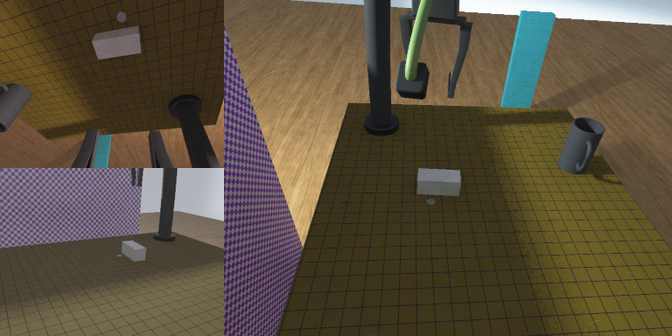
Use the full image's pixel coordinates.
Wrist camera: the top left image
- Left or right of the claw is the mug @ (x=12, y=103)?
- Left
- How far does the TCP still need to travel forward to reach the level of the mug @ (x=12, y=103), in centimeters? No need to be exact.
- Around 16 centimeters
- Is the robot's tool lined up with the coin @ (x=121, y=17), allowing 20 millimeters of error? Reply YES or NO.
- NO
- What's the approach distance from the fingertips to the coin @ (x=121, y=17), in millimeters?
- Around 212 millimeters
